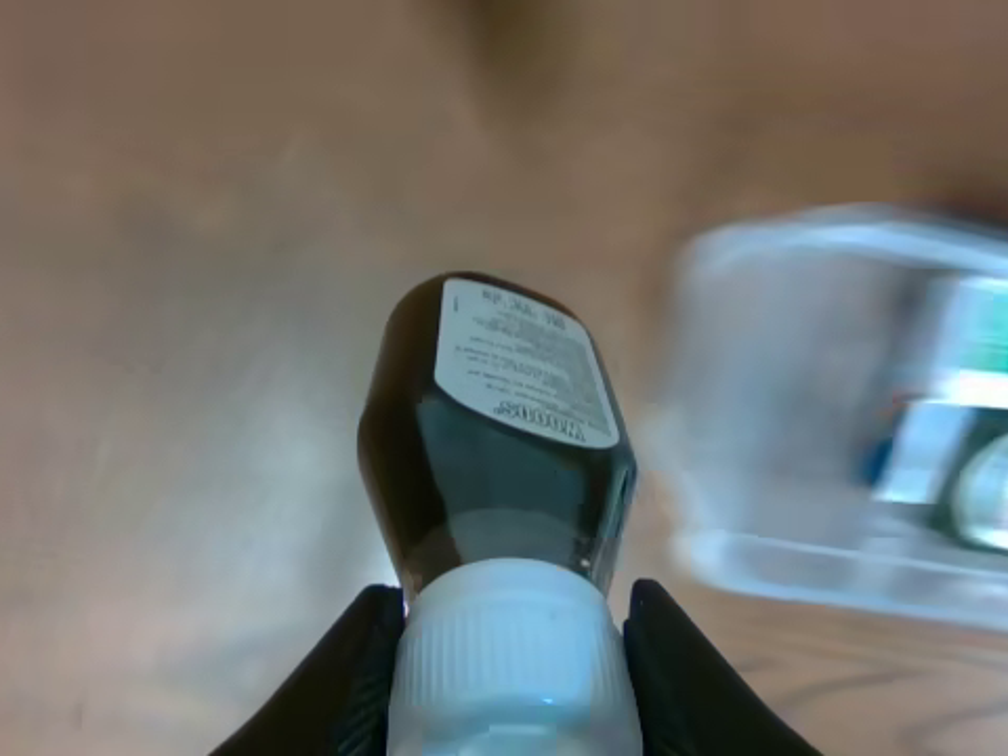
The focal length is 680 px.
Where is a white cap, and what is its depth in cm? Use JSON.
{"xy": [511, 685], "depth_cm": 7.1}
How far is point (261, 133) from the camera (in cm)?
28.6
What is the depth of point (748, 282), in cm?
32.6
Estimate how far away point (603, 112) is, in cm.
30.0
